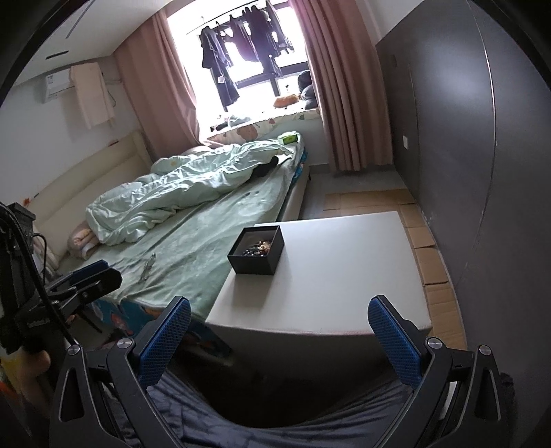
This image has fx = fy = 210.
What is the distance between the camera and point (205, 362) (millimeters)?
504 mm
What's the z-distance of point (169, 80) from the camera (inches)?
58.1 in
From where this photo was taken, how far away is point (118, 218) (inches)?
43.3 in
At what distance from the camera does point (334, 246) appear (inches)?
19.6 in
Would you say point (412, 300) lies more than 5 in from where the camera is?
yes
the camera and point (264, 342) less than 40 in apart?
yes
